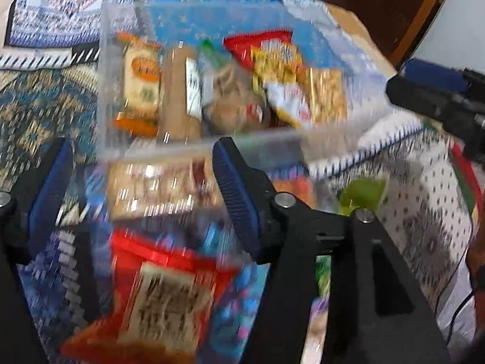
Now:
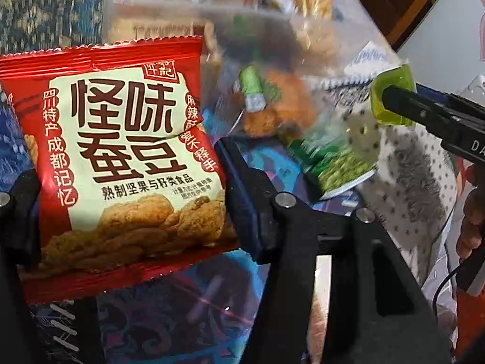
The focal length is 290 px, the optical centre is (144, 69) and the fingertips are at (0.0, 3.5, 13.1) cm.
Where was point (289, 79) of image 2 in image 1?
[297, 180]
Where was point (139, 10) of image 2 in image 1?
[134, 160]
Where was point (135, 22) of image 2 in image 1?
[133, 168]
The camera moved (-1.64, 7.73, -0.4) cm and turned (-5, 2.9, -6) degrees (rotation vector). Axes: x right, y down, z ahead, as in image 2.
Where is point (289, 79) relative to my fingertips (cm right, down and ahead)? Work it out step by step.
In image 1: (297, 180)
Lens distortion: too large to triangulate
Depth ≈ 19.7 cm
Right of the camera ≈ 10.9 cm
Down from the camera ≈ 0.8 cm
From the fingertips = (right, down, depth) − fingertips = (10.9, 0.8, 19.7) − (0.0, 3.5, 13.1) = (10.9, -2.7, 6.6) cm
Between the fingers? no
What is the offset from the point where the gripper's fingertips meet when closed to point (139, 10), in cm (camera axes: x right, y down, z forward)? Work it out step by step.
In image 1: (134, 160)
Lens distortion: small
With the camera's turn undone = (134, 160) rotated by (5, -2.9, 6) degrees = (112, 131)
Parallax in y = 131 − 10 = 121 px
Pixels from centre = 131 − 69 = 62 px
Depth = (focal length × move down − pixels from centre × move ahead) ÷ parallax = (290 × 7.73 − 62 × (-0.4)) ÷ 121 = (2241.7 − (-24.8)) ÷ 121 = 2266.5 ÷ 121 = 18.7 cm
Right of the camera = (x − centre x) × depth ÷ focal length = (139 − 144) × 18.7 ÷ 290 = -0.3 cm
Down from the camera = (y − centre y) × depth ÷ focal length = (10 − 69) × 18.7 ÷ 290 = -3.8 cm
From the fingertips = (right, down, depth) − fingertips = (-0.3, -3.8, 18.7) − (0.0, 3.5, 13.1) = (-0.3, -7.3, 5.6) cm
Between the fingers? no
